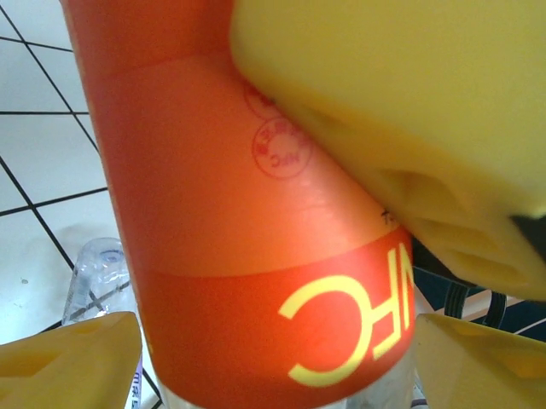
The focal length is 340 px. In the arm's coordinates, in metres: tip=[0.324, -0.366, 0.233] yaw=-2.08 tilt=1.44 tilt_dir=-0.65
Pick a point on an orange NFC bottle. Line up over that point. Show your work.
Orange NFC bottle: at (271, 268)
Spot straight below the gripper: below the picture
Error right in the picture ~ -0.031 m
Error up in the picture ~ -0.016 m (as if seen from straight overhead; perspective puts the point's pixel above the landing spot)
Picture right, in the arm's axes = (cos(yaw), sin(yaw)) = (cos(-2.08), sin(-2.08)) = (-0.487, -0.873)
Picture up, in the arm's axes = (-sin(yaw), cos(yaw)) = (0.873, -0.487)
Move = error right * picture right + error up * picture up = -0.031 * (-0.487, -0.873) + (-0.016) * (0.873, -0.487) = (0.001, 0.035) m
Goal = tip + move = (0.324, -0.366) + (0.001, 0.035) = (0.325, -0.331) m
Length of the move = sqrt(0.001**2 + 0.035**2) = 0.035 m
Lined up before moving (within 0.02 m)? 0.035 >= 0.02, so no
